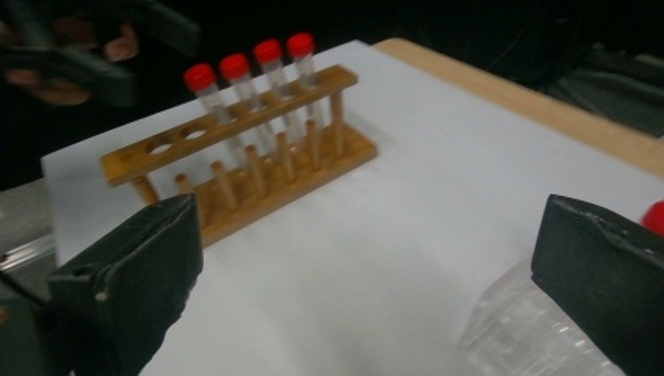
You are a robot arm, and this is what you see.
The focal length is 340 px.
viewer distance to the spot at pixel column 273, row 271: 11.2 in
depth to the spot at pixel column 517, row 74: 56.1 in
farther one between the spot at pixel column 187, row 220 and the spot at pixel column 295, row 162: the spot at pixel column 295, row 162
